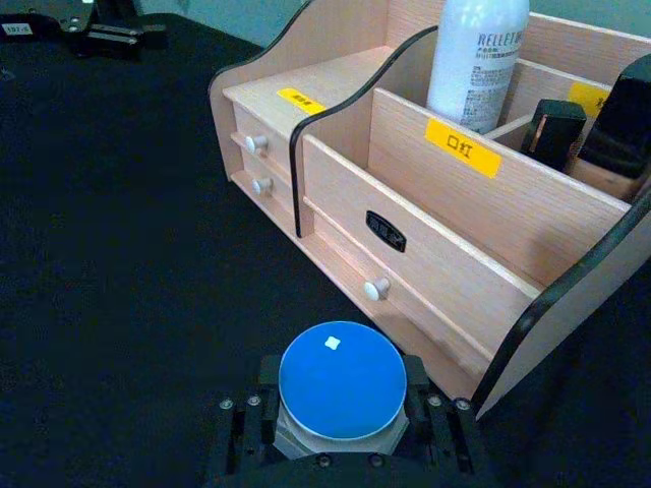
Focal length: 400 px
Query: From this vantage point, how far off is the watermelon frost at column 342, row 377, in cm? Reply in plain English.
Result: The watermelon frost at column 342, row 377 sits 14.8 cm from the camera.
Query: Under 7.2 cm from the camera, the spot at pixel column 579, row 206? True or false?
Result: False.
Query: Camera-wise, the spot at pixel column 285, row 404 or the spot at pixel column 500, row 230, which is closer? Reply in plain English.
Result: For the spot at pixel column 285, row 404 versus the spot at pixel column 500, row 230, closer to the camera is the spot at pixel column 285, row 404.
Query: How far does the spot at pixel column 642, row 84 lie from the point of view of this shot, in cm? Reply in plain English.
Result: In this image, the depth of the spot at pixel column 642, row 84 is roughly 15.9 cm.
Query: What is the depth value of the spot at pixel column 201, row 70, in cm? Reply in plain English.
Result: The camera sees the spot at pixel column 201, row 70 at a depth of 57.0 cm.
Query: how far away is the spot at pixel column 192, row 279 from the camera in this shot
(in cm) Reply in plain English.
Result: The camera sees the spot at pixel column 192, row 279 at a depth of 28.4 cm.
Query: Where along the depth axis is the spot at pixel column 556, row 34, counting from the camera, in cm? Reply in plain English.
Result: The camera depth at the spot at pixel column 556, row 34 is 25.7 cm.
